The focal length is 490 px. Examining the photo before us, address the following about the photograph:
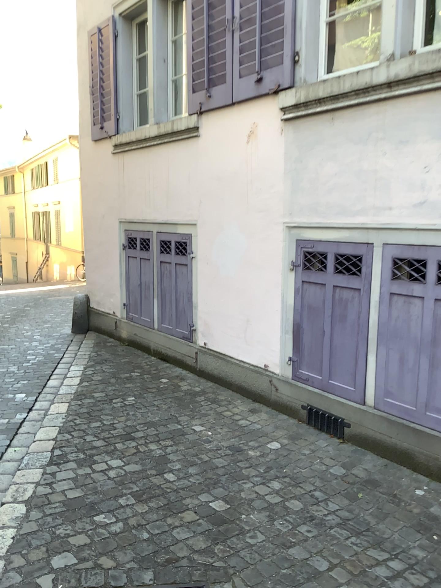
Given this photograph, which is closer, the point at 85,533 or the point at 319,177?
the point at 85,533

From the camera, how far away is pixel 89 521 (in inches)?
93.9

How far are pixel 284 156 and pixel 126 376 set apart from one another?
101 inches

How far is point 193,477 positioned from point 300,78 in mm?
2966

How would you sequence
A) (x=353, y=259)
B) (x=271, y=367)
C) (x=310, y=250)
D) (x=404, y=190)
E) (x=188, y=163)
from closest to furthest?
(x=404, y=190) < (x=353, y=259) < (x=310, y=250) < (x=271, y=367) < (x=188, y=163)

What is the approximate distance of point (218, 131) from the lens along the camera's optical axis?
4484 millimetres

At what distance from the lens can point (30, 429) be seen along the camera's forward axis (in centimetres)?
350

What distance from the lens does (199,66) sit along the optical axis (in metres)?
4.57

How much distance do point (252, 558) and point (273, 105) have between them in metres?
3.18

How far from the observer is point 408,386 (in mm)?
3193

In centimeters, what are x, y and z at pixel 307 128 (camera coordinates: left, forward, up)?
(-64, 363, 122)

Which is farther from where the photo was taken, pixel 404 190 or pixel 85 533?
pixel 404 190

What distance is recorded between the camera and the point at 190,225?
16.2ft

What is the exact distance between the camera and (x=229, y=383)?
4.59 m

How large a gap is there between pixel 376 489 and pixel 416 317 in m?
1.09

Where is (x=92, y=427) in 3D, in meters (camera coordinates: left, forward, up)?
(0.94, 3.52, -0.97)

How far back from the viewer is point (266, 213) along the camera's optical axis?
13.3ft

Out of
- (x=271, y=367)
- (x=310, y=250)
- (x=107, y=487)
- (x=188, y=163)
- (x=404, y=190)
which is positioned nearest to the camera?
(x=107, y=487)

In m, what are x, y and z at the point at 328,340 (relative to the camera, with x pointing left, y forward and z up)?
(-0.82, 3.71, -0.36)

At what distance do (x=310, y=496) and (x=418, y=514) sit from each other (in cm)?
59

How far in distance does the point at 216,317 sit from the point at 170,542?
2.65 m

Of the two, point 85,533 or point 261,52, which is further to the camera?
point 261,52

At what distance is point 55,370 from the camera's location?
497 centimetres
